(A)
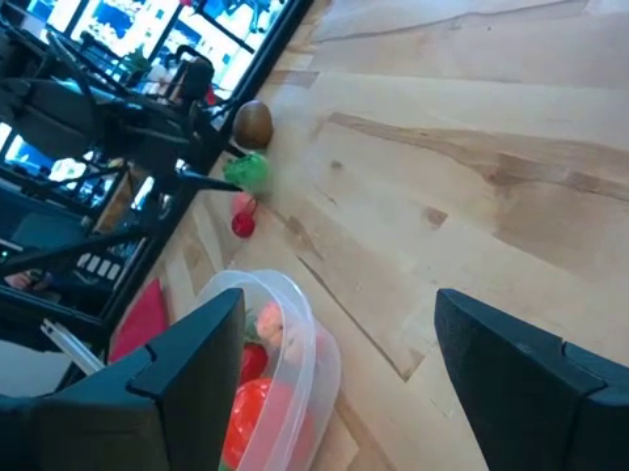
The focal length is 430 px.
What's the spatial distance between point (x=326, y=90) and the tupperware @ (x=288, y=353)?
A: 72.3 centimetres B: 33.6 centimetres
B
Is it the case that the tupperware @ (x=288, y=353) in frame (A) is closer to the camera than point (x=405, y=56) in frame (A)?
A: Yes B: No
A
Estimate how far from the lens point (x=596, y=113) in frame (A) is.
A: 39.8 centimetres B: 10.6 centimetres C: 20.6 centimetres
C
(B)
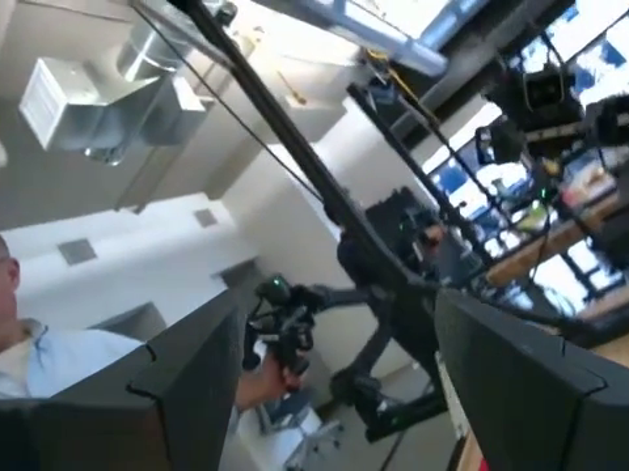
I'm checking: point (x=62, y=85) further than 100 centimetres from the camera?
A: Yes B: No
A
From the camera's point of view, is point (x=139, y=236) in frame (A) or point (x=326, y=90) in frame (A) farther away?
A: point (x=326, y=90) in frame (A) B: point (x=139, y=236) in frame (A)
B
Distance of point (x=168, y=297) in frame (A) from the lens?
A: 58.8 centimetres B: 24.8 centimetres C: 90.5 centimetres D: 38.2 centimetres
A
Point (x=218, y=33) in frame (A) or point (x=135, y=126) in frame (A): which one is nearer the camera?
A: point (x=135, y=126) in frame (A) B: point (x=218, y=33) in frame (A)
A
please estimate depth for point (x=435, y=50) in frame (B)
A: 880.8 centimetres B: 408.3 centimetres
B
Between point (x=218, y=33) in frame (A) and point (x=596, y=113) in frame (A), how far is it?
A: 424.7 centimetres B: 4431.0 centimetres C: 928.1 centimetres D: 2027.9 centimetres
A
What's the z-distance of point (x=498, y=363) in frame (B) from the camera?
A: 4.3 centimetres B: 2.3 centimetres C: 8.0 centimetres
C
